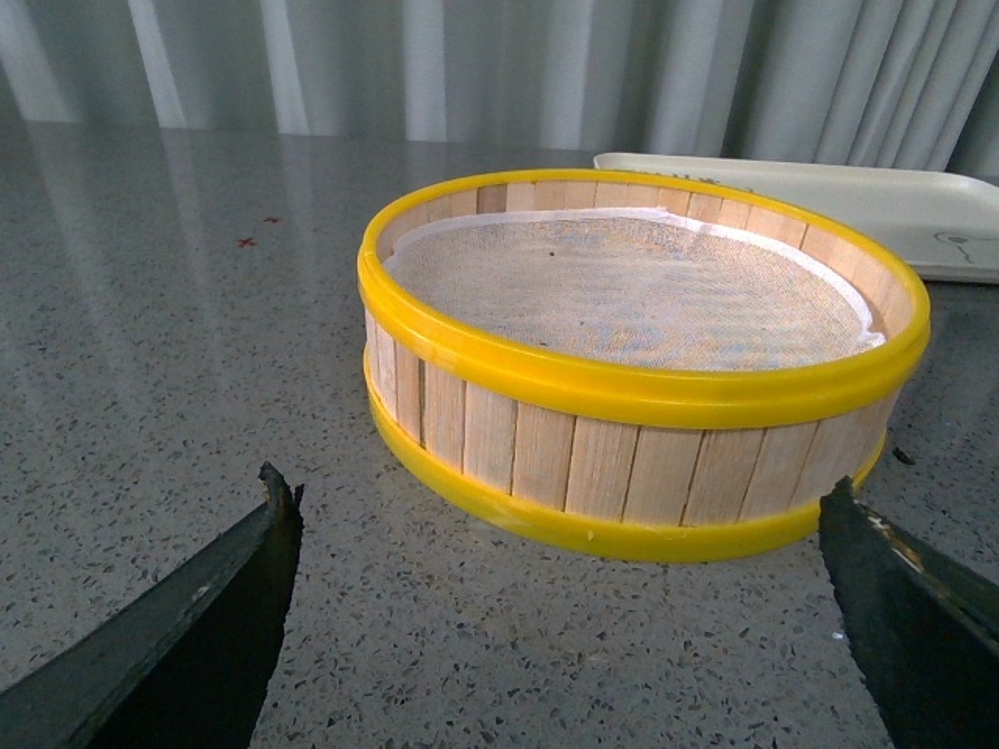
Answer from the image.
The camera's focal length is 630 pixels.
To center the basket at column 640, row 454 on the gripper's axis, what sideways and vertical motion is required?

0.031 metres right and 0.035 metres down.

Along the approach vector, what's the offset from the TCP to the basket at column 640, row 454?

0.064 metres.

